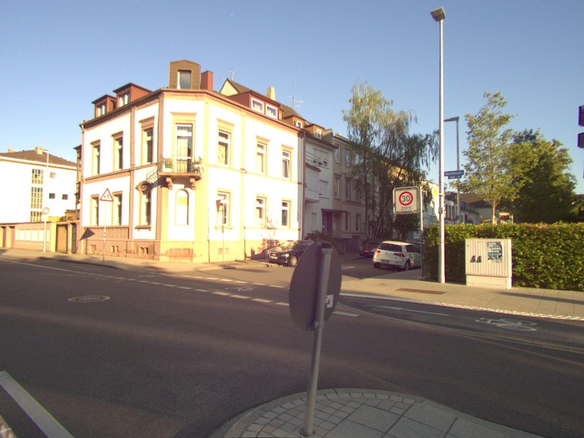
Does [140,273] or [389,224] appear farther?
[389,224]

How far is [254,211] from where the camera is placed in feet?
78.2

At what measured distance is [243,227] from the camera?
75.3 feet

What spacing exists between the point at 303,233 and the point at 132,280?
1756 cm

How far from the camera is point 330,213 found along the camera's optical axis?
37.8m

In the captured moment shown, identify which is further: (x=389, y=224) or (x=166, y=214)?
(x=389, y=224)

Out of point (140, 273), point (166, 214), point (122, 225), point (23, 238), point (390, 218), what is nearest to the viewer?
point (140, 273)

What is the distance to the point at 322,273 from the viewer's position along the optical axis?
53.2 feet

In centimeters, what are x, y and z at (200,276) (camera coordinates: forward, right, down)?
(1402, -360, 220)

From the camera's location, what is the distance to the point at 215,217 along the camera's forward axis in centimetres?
2102

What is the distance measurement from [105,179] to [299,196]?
1387cm

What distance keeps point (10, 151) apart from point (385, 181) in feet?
165

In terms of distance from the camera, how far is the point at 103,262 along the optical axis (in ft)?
64.7

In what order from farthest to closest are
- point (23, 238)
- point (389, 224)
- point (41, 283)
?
point (389, 224) > point (23, 238) > point (41, 283)

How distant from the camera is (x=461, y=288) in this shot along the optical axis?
11.0 meters

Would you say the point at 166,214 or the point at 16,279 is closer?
the point at 16,279

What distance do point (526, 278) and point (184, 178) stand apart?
1597 cm

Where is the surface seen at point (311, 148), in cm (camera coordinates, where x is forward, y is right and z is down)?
(3540, 182, -660)

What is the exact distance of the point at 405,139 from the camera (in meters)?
36.8

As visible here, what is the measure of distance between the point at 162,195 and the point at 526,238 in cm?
1658

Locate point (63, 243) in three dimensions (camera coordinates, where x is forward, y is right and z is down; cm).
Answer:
(2870, -1887, 195)

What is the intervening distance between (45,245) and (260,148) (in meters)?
20.6

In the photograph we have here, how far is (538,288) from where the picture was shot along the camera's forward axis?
36.6 feet
